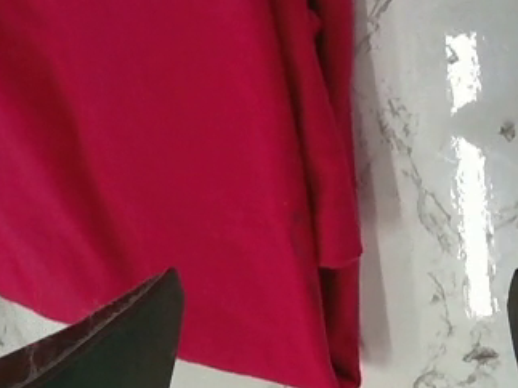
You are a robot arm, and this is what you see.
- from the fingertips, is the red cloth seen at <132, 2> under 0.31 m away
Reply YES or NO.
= YES.
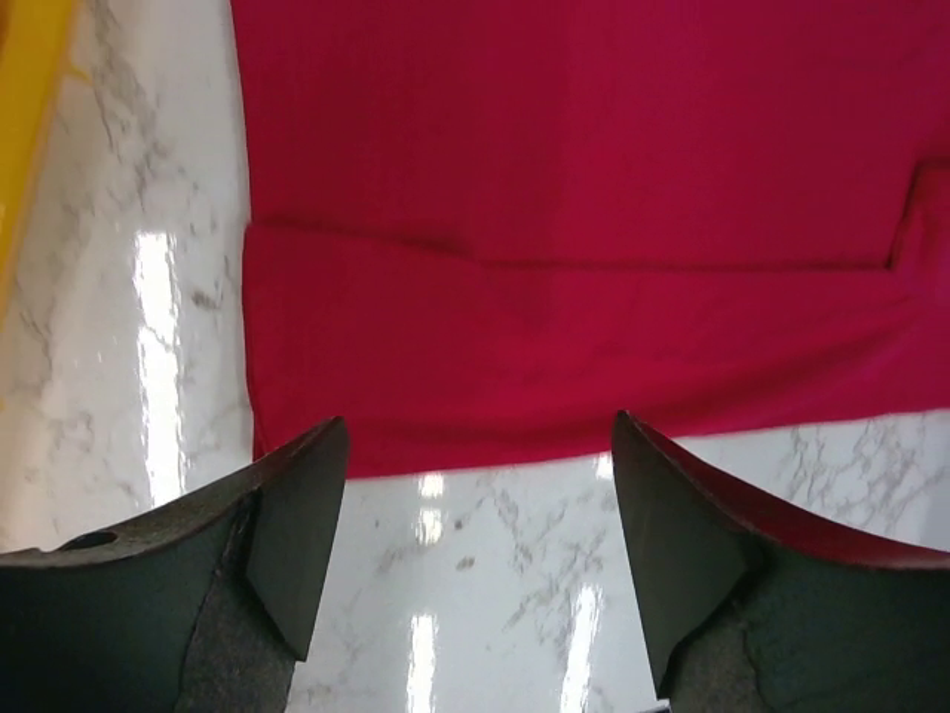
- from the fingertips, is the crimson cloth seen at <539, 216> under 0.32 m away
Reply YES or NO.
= YES.
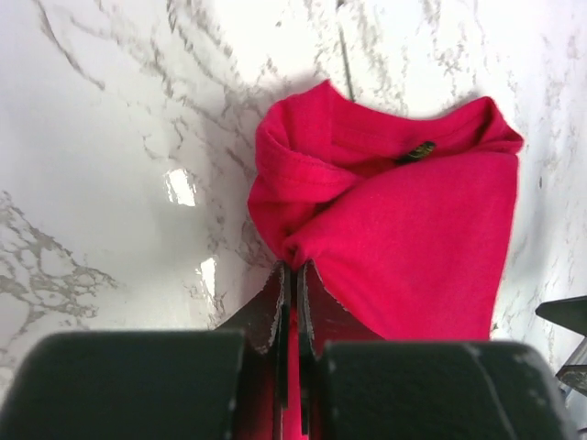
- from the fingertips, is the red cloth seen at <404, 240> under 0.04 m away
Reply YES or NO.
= NO.
